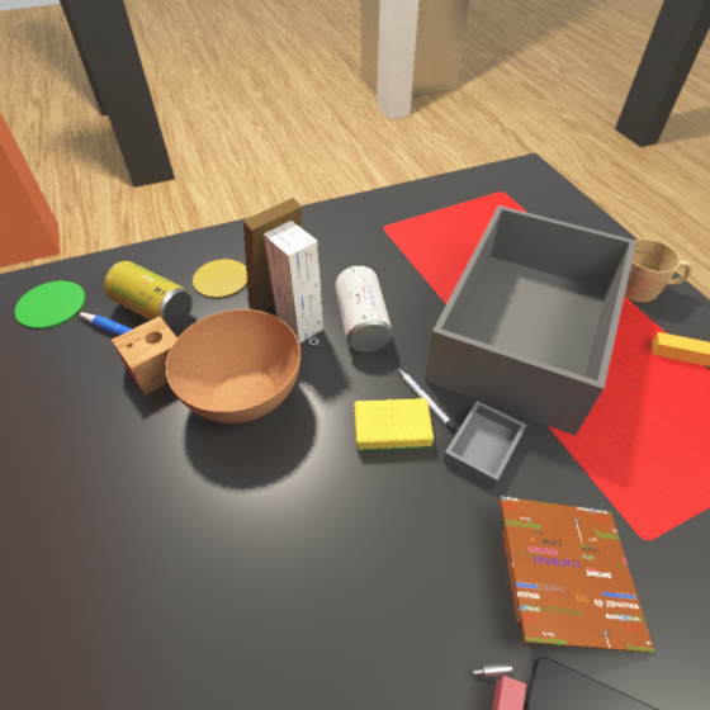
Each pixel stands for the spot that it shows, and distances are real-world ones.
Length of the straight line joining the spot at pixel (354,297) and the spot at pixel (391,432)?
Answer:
21 cm.
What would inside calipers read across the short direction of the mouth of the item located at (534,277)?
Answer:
19 cm.
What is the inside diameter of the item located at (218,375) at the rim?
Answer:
16 cm.
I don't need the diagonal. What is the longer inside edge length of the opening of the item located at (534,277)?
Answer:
28 cm.
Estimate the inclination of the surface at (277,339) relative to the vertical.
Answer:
23 degrees.
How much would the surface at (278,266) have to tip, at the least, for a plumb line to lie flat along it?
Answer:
0 degrees.
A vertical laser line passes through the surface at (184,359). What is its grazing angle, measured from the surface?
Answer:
21 degrees.
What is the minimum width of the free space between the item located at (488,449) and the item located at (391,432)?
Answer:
2 cm.
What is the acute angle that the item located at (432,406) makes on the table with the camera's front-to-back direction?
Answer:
34 degrees.
